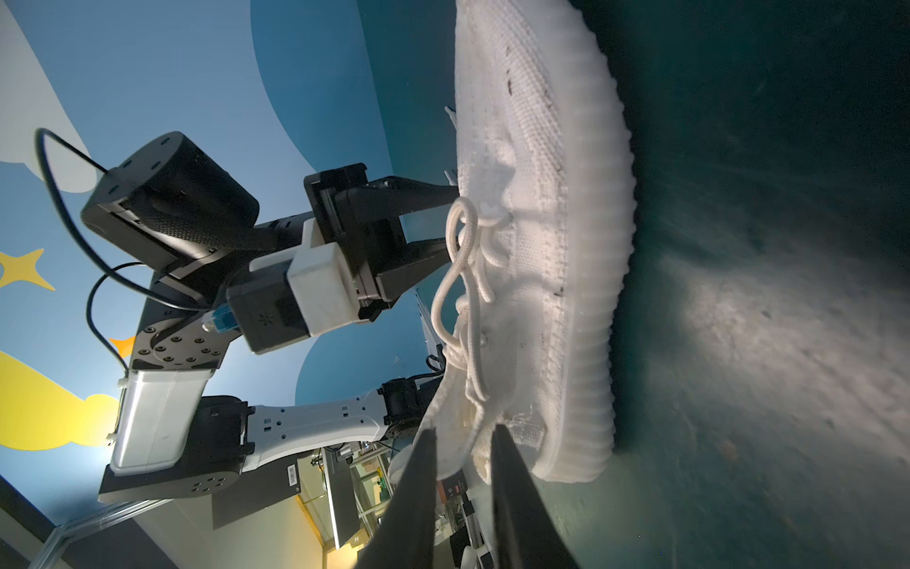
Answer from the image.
Ranking the objects by how close they appear to the image's bottom edge, closest first, does the ribbed sole at column 576, row 451 rank above the shoe at column 541, row 210? Yes.
Which of the ribbed sole at column 576, row 451 or the shoe at column 541, row 210 would a wiper moving upward from the image's bottom border reach sooner? The ribbed sole.
